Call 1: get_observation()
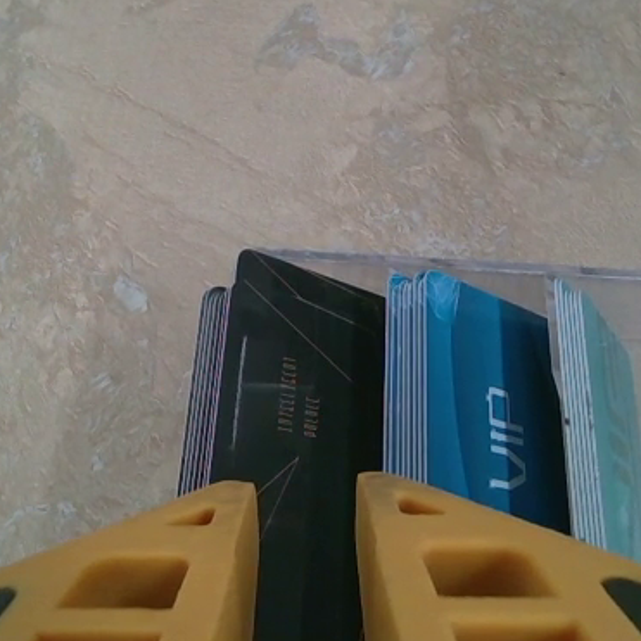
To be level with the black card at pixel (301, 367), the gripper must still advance 4.1 centimeters.
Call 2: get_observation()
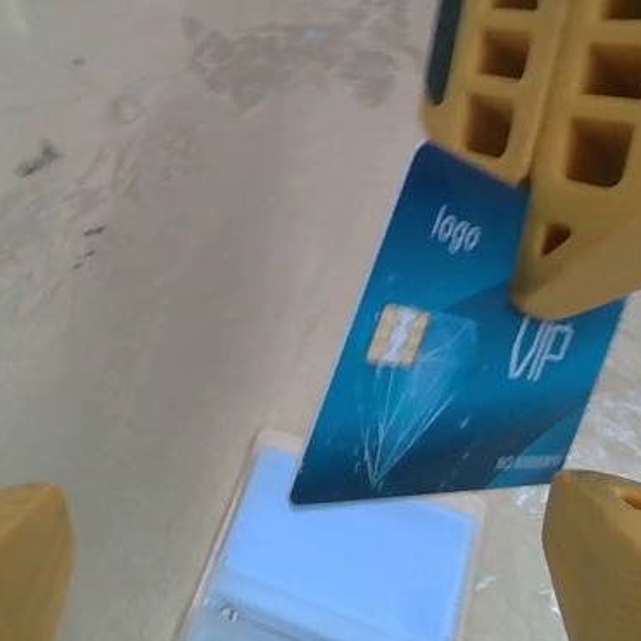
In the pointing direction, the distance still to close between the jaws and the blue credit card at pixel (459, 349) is 2.2 centimeters.
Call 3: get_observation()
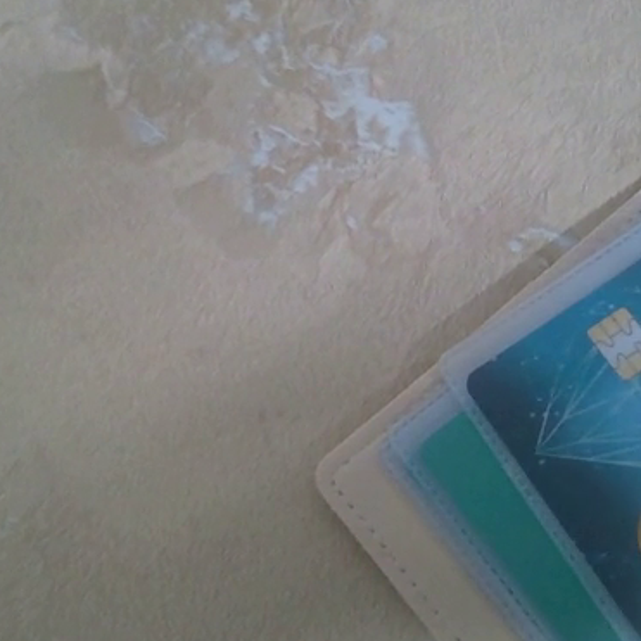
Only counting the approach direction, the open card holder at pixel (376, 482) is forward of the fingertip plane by 3.0 centimeters.
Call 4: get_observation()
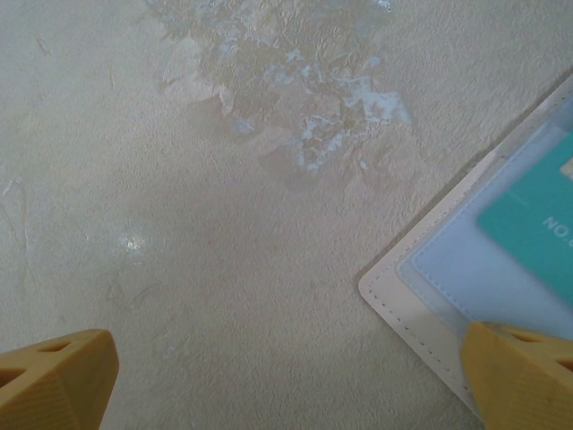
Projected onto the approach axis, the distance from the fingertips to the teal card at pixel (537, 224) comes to 1.5 centimeters.
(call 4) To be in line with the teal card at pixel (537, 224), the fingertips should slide 6.9 centimeters to the right.
